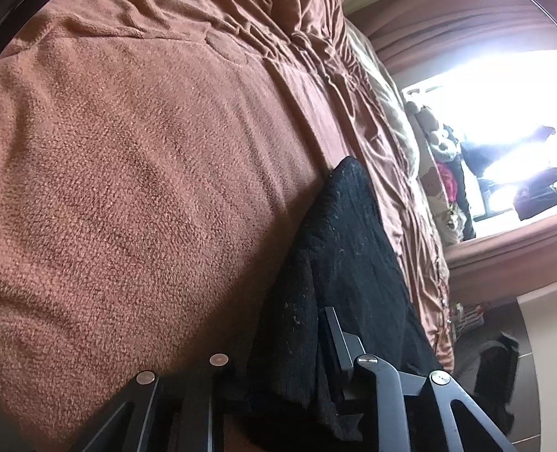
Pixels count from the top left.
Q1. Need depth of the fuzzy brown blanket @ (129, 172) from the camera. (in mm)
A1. 84 mm

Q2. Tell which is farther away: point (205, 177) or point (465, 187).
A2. Point (465, 187)

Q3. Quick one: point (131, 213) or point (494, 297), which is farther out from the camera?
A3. Point (494, 297)

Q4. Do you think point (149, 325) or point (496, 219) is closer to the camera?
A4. Point (149, 325)

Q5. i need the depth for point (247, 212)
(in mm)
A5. 137 mm

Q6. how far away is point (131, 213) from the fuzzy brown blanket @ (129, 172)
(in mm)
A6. 18 mm

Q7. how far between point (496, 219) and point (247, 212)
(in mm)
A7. 2990 mm

